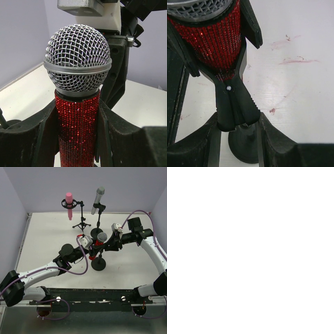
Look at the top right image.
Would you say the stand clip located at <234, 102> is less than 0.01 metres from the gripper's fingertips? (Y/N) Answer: N
